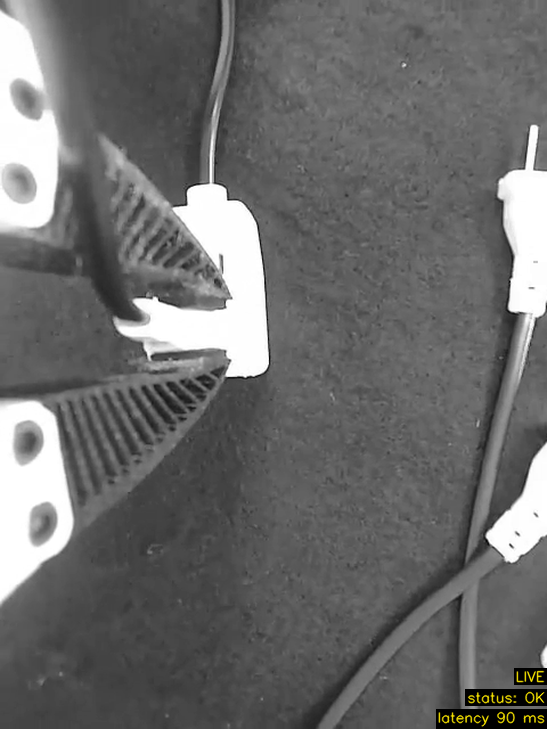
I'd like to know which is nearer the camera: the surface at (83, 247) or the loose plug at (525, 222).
surface at (83, 247)

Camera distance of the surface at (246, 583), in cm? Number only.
15.5

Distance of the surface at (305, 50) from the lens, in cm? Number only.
16.3

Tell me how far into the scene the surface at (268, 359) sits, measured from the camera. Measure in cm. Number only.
15.8

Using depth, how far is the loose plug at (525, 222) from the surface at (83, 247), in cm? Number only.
12.1

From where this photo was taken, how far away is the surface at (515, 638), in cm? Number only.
14.7

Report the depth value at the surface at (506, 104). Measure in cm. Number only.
15.6

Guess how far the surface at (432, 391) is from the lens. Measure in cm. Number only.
15.4

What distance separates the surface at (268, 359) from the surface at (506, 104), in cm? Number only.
10.5

